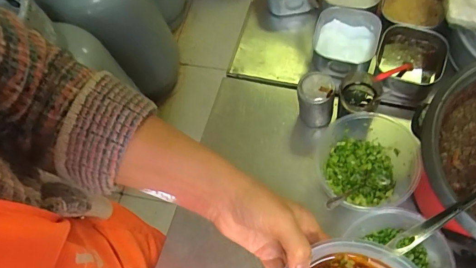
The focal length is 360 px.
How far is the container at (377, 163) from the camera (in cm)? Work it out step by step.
Endpoints: (317, 161), (421, 161)
Actual size: about 14.7 cm
Size in the image = 421 - 317 = 104 px
Distance from the camera = focal length * actual size / size in the image = 360 * 14.7 / 104 = 50.9 cm
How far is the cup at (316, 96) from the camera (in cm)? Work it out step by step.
Endpoints: (316, 71), (316, 129)
Actual size: about 8.9 cm
Size in the image = 129 - 71 = 58 px
Distance from the camera = focal length * actual size / size in the image = 360 * 8.9 / 58 = 55.2 cm
